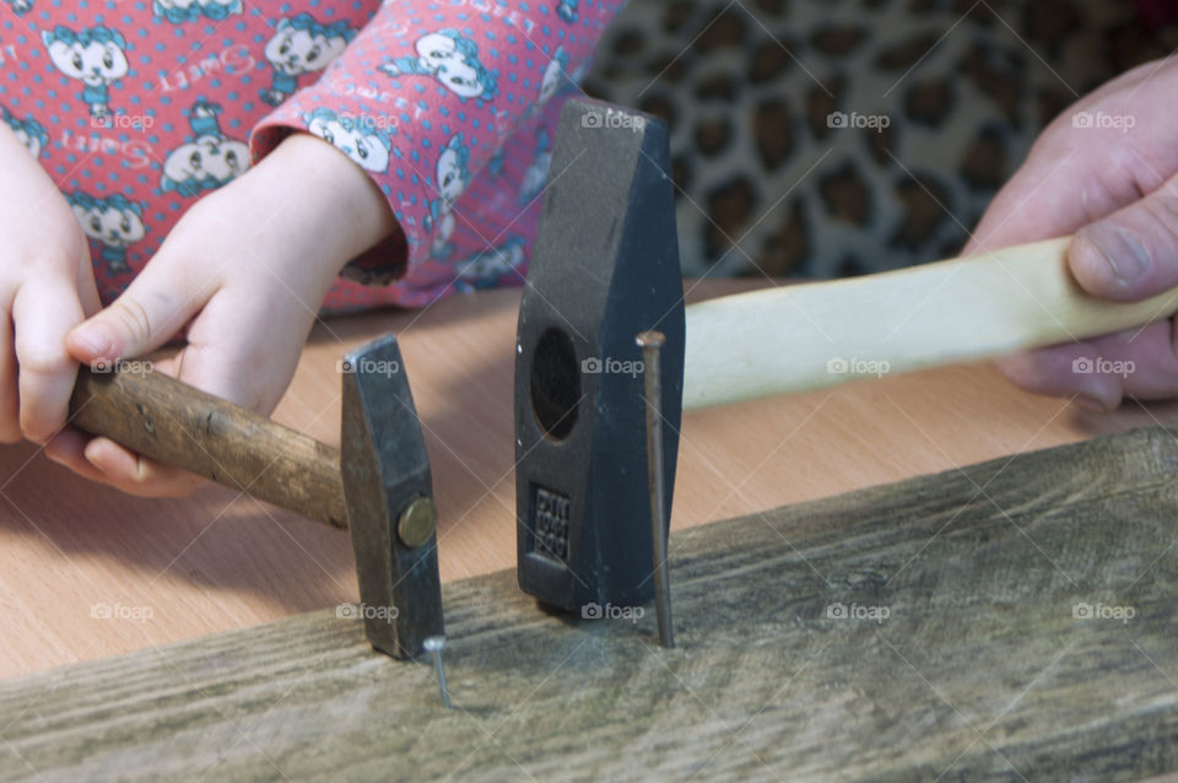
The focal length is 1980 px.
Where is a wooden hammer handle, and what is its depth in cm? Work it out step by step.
Location: (211, 441)
Edge pixels: (76, 384), (341, 492)
Apparent size = sqrt((341 - 76)**2 + (492 - 384)**2) = 286 px
Physical size ~ 7.9 cm
Depth = focal length * physical size / apparent size = 1980 * 7.9 / 286 = 54.7 cm
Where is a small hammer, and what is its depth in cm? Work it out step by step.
Location: (304, 471)
Edge pixels: (80, 368), (433, 541)
Apparent size = sqrt((433 - 80)**2 + (541 - 368)**2) = 393 px
Physical size ~ 10.2 cm
Depth = focal length * physical size / apparent size = 1980 * 10.2 / 393 = 51.4 cm
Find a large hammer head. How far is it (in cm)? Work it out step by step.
Location: (596, 361)
Edge pixels: (578, 608), (615, 107)
Apparent size = sqrt((615 - 578)**2 + (608 - 107)**2) = 502 px
Physical size ~ 13.1 cm
Depth = focal length * physical size / apparent size = 1980 * 13.1 / 502 = 51.7 cm
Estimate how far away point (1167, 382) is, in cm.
69.2
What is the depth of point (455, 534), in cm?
60.9
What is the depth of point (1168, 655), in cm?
51.7
